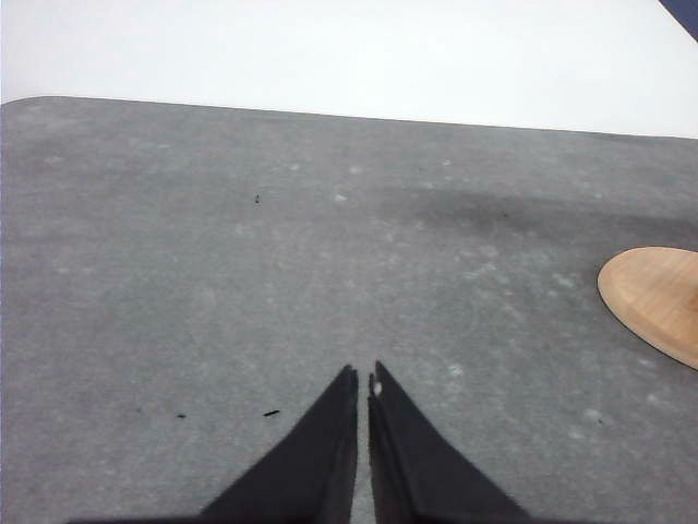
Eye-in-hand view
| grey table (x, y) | (218,273) |
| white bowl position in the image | White bowl not found |
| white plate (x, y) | Not in frame |
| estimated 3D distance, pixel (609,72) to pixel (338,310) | 58.2 centimetres |
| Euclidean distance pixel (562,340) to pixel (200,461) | 23.0 centimetres |
